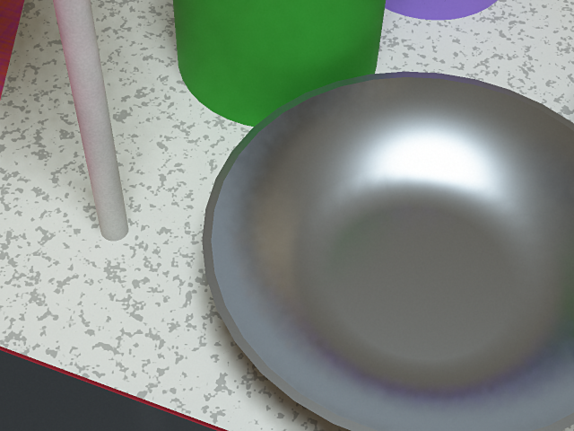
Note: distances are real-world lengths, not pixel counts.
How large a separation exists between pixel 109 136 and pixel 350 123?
0.322 feet

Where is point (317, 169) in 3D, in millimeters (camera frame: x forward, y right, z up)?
(374, 11, 17)

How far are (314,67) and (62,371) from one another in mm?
144

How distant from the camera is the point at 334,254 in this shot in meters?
0.36

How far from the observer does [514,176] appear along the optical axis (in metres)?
0.38

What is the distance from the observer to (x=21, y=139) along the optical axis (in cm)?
39.4

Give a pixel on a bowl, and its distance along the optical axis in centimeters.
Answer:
(404,254), 36.1 centimeters

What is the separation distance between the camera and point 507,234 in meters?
0.37

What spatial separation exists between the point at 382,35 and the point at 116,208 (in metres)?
0.15

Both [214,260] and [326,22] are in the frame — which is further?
[326,22]

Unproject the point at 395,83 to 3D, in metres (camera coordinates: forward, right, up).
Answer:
(0.378, 0.041, 0.050)

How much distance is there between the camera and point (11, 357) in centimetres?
32.7

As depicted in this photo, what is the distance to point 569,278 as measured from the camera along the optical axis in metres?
0.35

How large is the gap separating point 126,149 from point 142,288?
6.5cm

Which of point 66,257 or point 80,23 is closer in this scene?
point 80,23

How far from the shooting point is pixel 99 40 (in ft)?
1.41

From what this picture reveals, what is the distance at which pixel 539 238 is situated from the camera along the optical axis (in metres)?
0.36

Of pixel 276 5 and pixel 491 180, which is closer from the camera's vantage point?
pixel 276 5
